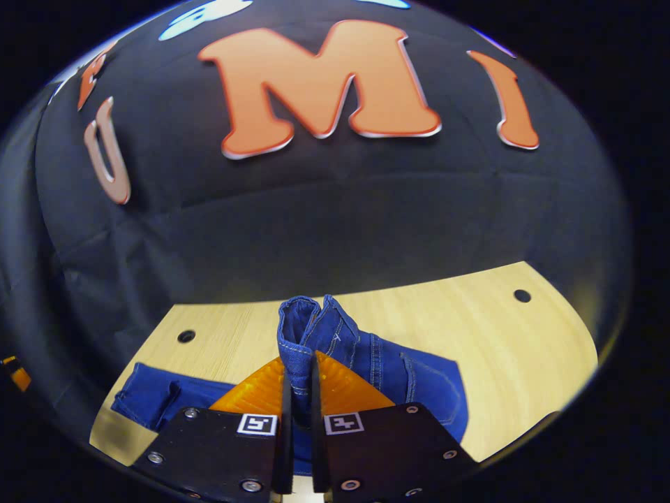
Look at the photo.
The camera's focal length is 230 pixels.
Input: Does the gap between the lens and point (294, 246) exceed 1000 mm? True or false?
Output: false
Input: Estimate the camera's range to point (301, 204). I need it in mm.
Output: 369 mm
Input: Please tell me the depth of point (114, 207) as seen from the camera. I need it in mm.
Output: 288 mm
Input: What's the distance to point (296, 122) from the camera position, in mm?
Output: 287 mm
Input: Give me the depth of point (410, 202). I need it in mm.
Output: 383 mm
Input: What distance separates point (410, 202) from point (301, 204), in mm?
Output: 196 mm
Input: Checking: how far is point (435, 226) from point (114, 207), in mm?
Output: 670 mm
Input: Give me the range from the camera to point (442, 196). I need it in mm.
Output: 380 mm
